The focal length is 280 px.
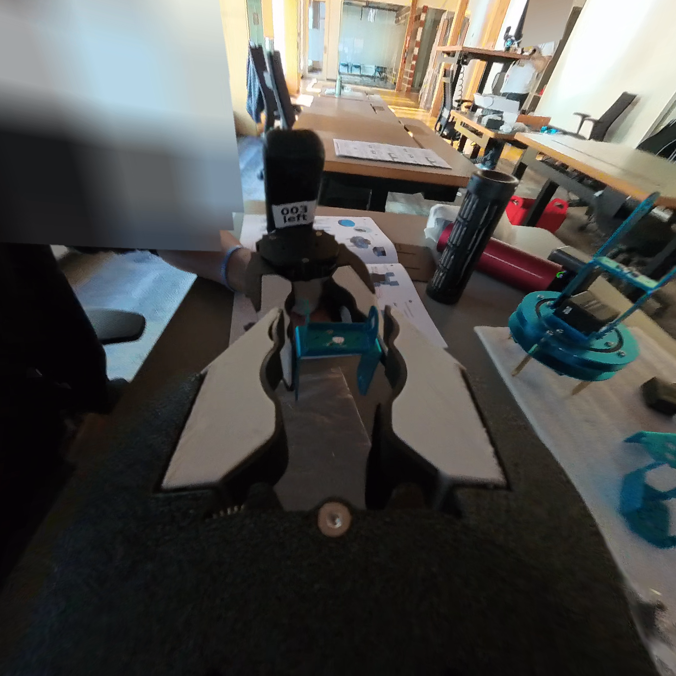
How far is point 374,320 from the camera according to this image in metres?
0.180

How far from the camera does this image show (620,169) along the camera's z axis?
4.342 feet

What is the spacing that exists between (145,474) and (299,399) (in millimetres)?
249

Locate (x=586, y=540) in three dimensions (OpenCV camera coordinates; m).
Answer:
(0.045, 0.037, 0.052)

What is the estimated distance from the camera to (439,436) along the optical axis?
7.1 cm

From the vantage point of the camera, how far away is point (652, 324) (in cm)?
47.0

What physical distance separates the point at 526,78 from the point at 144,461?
3759mm

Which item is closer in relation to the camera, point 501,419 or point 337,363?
point 501,419

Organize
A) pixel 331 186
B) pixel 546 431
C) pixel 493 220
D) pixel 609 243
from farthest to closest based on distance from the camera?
pixel 331 186, pixel 493 220, pixel 546 431, pixel 609 243

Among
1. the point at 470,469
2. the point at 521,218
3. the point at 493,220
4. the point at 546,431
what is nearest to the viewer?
the point at 470,469

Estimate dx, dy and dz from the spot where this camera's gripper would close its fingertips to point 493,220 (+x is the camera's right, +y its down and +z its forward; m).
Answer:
(0.201, -0.137, 0.214)

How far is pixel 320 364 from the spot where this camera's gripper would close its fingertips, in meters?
0.199

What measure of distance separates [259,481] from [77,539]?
0.034 meters

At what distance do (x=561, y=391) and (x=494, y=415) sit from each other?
35.9 centimetres

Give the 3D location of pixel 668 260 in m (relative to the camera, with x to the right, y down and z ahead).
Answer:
(1.496, -0.353, 1.283)

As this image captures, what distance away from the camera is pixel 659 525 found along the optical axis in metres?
0.246

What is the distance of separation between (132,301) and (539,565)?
6.001ft

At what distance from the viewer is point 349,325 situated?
0.627 feet

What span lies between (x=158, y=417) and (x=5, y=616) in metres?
0.244

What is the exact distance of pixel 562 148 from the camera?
1.607 metres

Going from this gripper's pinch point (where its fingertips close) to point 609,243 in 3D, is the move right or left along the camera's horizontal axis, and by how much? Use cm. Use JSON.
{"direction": "right", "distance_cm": 26.0}

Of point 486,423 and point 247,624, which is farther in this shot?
point 486,423

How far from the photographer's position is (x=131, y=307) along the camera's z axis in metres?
1.446

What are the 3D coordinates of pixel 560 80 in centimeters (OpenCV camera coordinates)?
(378.6, -438.5, 482.9)

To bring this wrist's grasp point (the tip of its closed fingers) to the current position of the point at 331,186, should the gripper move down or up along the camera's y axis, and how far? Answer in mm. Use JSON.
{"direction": "up", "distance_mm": 637}

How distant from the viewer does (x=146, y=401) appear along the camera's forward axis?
0.288 metres

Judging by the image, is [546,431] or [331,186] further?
[331,186]
